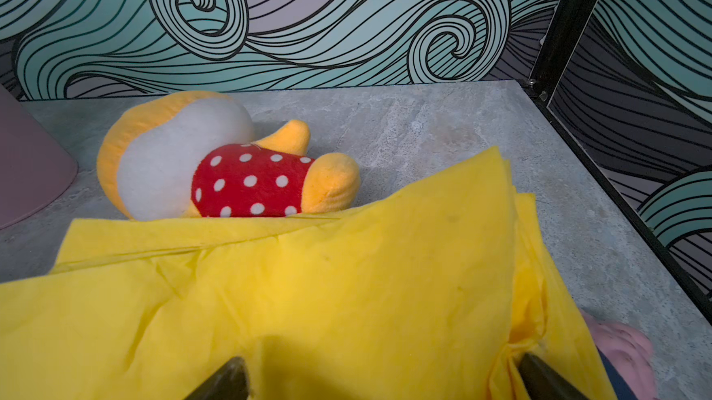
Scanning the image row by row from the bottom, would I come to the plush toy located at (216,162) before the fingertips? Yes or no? no
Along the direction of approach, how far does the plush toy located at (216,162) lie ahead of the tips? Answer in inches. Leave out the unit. 4.7
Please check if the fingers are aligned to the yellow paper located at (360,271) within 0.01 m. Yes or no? no
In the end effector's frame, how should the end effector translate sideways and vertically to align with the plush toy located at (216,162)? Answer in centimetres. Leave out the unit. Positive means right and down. [-10.8, -3.5]
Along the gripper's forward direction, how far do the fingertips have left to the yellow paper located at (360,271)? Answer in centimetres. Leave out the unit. 2.7
